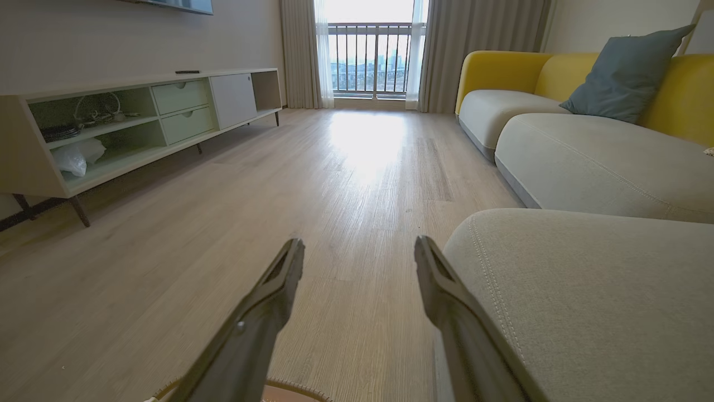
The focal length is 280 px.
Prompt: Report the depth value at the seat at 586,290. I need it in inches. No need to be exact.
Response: 12in.

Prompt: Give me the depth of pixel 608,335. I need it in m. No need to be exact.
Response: 0.25m.

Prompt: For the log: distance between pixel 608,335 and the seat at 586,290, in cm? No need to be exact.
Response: 6cm.

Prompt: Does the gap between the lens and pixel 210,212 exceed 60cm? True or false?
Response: True.

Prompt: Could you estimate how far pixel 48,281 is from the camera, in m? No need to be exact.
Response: 0.80m.

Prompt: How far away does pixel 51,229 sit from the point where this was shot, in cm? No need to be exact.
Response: 105cm.

